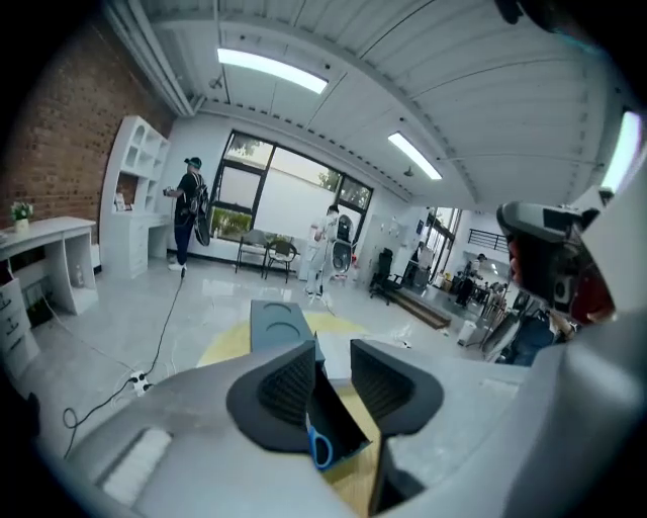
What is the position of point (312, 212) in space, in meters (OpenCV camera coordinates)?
(-0.338, -1.119, 3.373)

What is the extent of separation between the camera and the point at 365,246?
3674 mm

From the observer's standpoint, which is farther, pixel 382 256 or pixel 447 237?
pixel 447 237

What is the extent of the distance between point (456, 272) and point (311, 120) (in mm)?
6748

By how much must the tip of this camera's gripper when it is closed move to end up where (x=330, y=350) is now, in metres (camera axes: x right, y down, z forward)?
(-0.002, 0.175, 0.250)

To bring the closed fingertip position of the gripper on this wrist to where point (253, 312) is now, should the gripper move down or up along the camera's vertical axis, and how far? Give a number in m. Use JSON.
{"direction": "down", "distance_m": 0.087}

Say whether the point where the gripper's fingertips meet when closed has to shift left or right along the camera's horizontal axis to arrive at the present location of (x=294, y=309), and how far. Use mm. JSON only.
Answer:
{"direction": "left", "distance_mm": 112}

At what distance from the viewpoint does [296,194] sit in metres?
3.112

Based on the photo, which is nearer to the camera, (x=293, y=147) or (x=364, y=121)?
(x=364, y=121)

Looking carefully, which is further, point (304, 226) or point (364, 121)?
point (304, 226)

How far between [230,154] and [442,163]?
3.898 meters

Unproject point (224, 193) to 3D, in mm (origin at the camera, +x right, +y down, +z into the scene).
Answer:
(-2043, -1358, 2551)

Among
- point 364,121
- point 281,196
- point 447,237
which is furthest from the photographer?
point 447,237

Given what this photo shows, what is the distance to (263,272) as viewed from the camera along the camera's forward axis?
276.8 cm

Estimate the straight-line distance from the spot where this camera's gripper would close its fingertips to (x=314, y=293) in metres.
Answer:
2.422

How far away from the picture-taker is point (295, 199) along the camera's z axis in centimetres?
313.6

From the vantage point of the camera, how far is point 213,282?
1880 mm

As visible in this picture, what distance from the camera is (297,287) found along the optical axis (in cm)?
260.1

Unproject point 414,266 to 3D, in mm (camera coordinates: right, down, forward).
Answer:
(2757, 147, 4444)

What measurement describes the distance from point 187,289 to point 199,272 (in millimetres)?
562

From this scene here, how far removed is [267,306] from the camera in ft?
1.441

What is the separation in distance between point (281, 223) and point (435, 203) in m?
3.863

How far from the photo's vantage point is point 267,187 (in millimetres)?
2828

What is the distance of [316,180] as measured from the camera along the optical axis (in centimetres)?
317.0

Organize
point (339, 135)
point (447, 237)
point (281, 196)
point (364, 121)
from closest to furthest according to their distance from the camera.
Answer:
point (364, 121)
point (339, 135)
point (281, 196)
point (447, 237)

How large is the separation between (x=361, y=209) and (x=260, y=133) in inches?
113.16

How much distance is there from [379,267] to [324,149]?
2.803 meters
